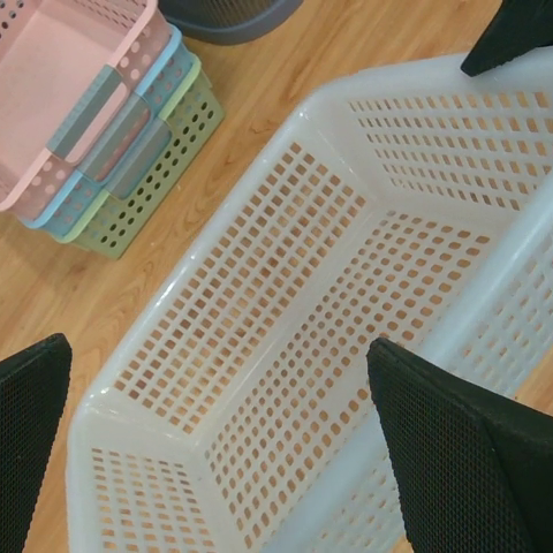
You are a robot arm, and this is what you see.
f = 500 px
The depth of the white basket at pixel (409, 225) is 38.4 centimeters.
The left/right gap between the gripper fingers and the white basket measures 14.4 centimeters to the right.
